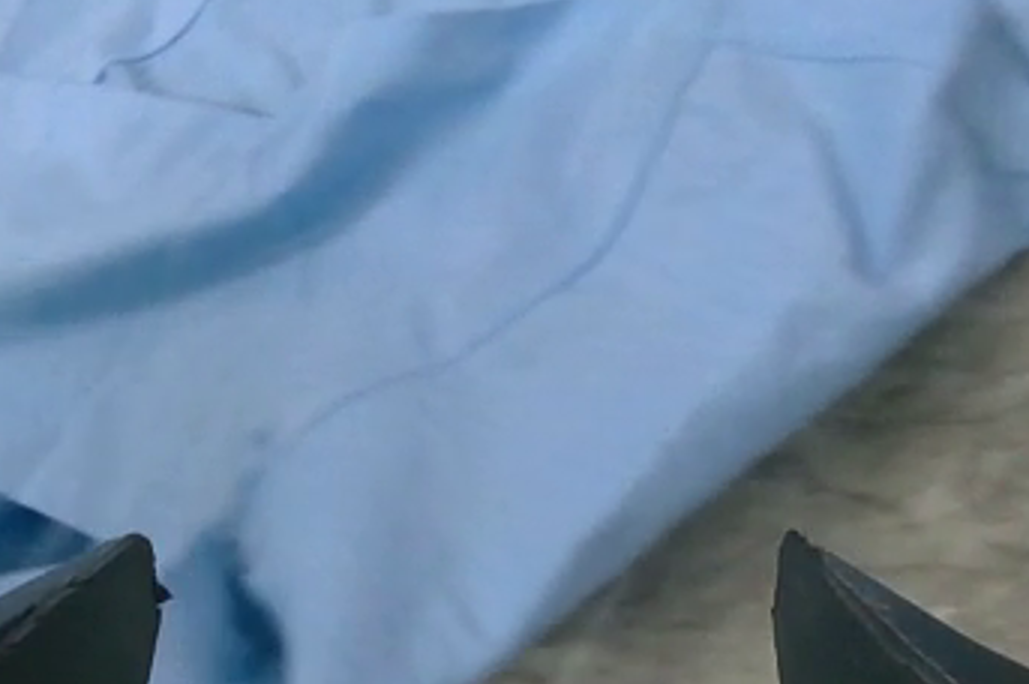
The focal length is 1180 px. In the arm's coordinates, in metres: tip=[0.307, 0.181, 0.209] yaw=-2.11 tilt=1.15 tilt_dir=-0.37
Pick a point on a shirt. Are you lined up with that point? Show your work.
Shirt: pixel (418, 223)
Spot straight below the gripper: (732, 653)
Error right in the image ≈ -0.082 m
Error up in the image ≈ 0.125 m
Image right, in the arm's axes = (cos(yaw), sin(yaw)) = (cos(-2.11), sin(-2.11)) = (-0.513, -0.858)
Image up, in the arm's axes = (-sin(yaw), cos(yaw)) = (0.858, -0.513)
Move = error right × image right + error up × image up = -0.082 × (-0.513, -0.858) + 0.125 × (0.858, -0.513) = (0.149, 0.006) m
New position = tip + move = (0.307, 0.181) + (0.149, 0.006) = (0.456, 0.187) m
Distance to move = √(0.149² + 0.006²) = 0.149 m
Lined up (within 0.02 m)? 0.149 ≥ 0.02, so no
